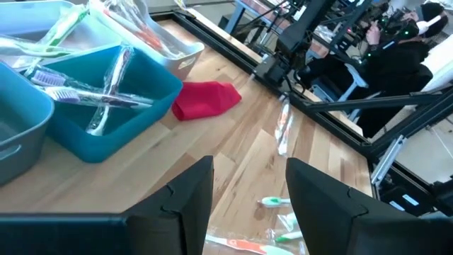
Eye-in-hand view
Along the direction of approach, how far does the teal bin at (150, 81) lie ahead of the tips?
(A) 509 millimetres (B) 312 millimetres
(B) 312 millimetres
Along the approach vector, what's the offset from the TCP to the toothbrush at (239, 244)?
(A) 141 millimetres (B) 219 millimetres (C) 341 millimetres
(A) 141 millimetres
Where is the teal bin at (150, 81) left-right relative to the gripper fingers, and how far?
(A) left by 148 millimetres (B) right by 148 millimetres
(A) left by 148 millimetres
